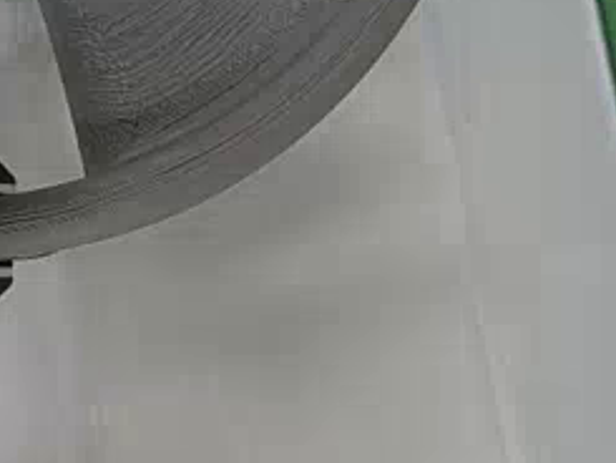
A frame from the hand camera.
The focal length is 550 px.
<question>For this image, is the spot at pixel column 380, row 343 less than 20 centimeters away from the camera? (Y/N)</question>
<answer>N.</answer>
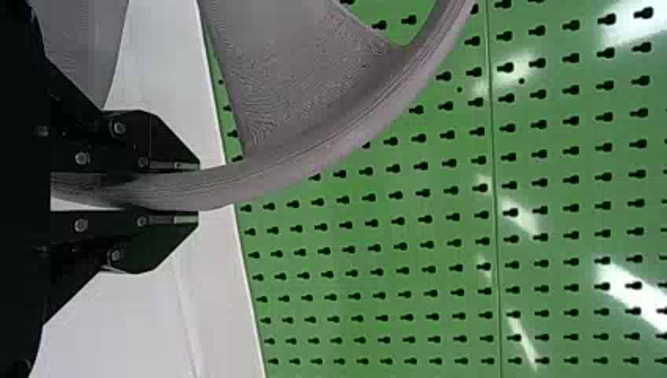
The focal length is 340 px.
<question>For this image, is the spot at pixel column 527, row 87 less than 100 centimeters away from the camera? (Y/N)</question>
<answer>Y.</answer>
